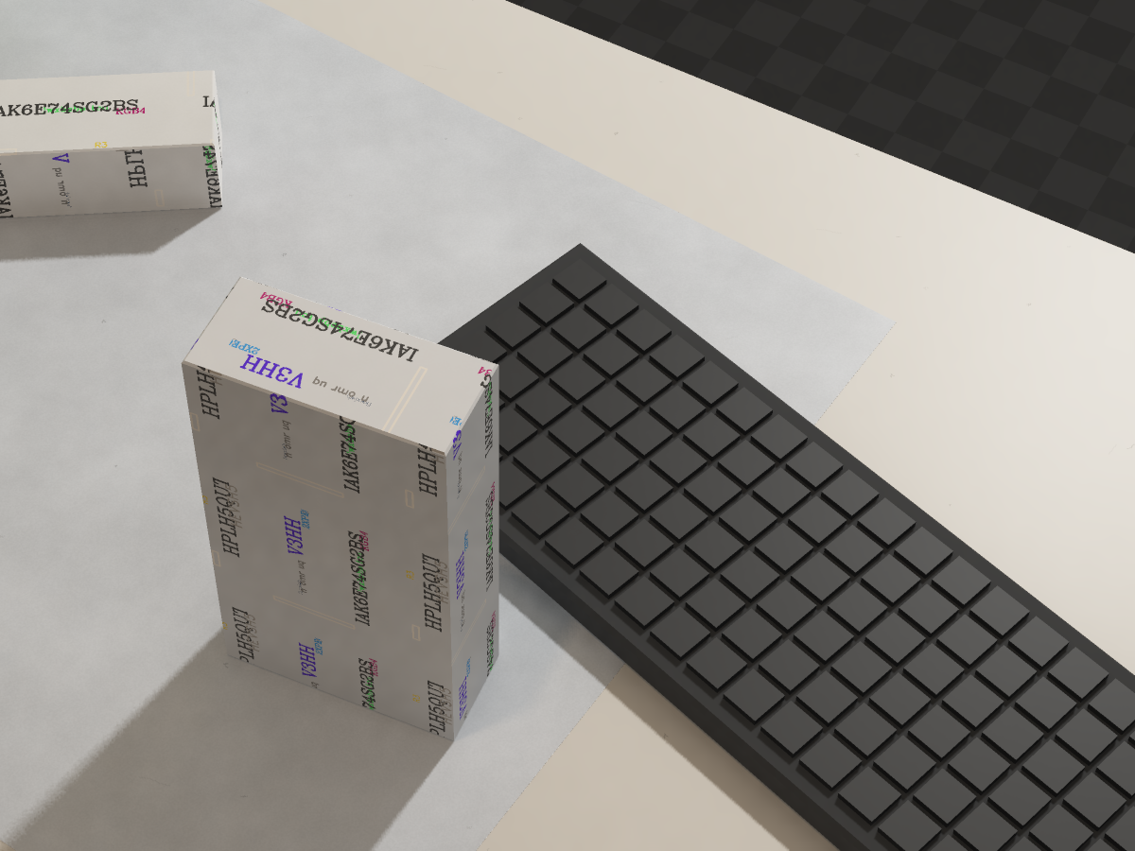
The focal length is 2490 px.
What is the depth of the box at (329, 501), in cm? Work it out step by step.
Actual size: about 11.5 cm
Edge pixels: (195, 456), (499, 560)
Size in the image = sqrt((499 - 195)^2 + (560 - 456)^2) = 321 px
Distance = focal length * actual size / size in the image = 2490 * 11.5 / 321 = 89.2 cm
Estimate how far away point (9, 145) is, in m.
1.05
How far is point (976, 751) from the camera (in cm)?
90.3
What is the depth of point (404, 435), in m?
0.79
